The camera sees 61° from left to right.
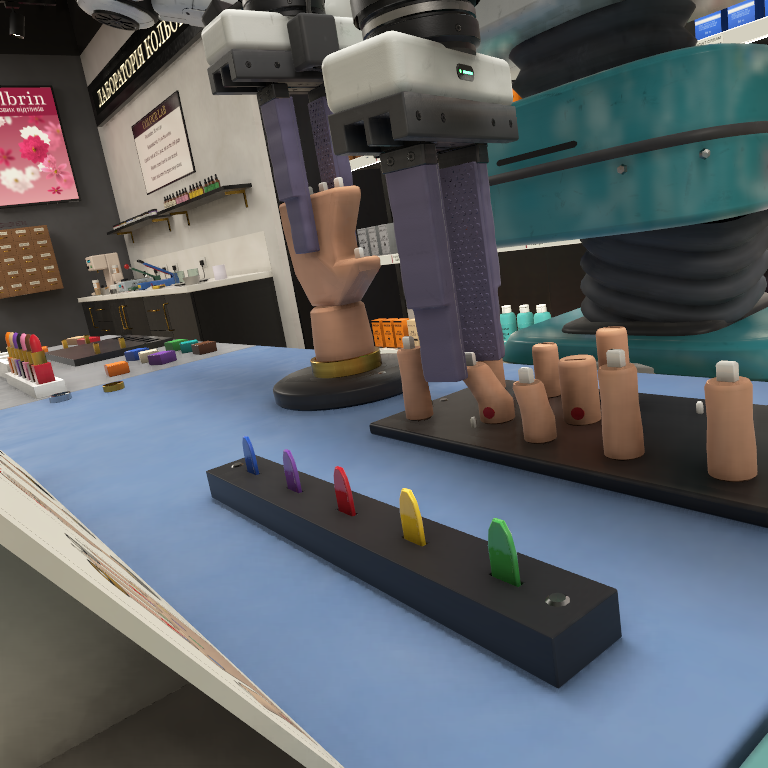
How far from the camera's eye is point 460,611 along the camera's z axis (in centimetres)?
20.4

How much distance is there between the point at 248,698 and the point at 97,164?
720.8 cm

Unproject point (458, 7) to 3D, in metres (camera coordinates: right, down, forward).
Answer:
(0.038, -0.191, 0.333)

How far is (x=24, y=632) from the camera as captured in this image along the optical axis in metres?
0.172

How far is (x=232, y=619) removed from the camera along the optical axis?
23.9 cm

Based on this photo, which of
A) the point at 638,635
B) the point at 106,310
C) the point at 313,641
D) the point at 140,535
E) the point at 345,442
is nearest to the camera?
the point at 638,635

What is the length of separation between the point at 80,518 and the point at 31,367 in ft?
1.873

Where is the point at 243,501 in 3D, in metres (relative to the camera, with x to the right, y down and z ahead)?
(-0.071, 0.059, 0.330)

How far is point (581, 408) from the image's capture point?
35.6 centimetres

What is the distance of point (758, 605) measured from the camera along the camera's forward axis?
7.80 inches

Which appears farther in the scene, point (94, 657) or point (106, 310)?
point (106, 310)

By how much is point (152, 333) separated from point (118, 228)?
1.782 m

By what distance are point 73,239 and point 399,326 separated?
4.827m

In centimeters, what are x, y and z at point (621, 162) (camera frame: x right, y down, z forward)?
(17.2, -16.1, 47.6)

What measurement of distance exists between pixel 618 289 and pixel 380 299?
12.750 feet

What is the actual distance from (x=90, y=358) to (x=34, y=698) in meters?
1.017

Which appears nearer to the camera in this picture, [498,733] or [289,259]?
[498,733]

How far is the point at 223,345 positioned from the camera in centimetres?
104.4

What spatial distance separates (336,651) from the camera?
0.210m

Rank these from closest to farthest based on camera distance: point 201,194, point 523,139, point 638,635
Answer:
1. point 638,635
2. point 523,139
3. point 201,194

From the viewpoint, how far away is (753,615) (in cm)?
19.4

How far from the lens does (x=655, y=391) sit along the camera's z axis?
427 millimetres

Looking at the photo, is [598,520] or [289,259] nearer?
[598,520]
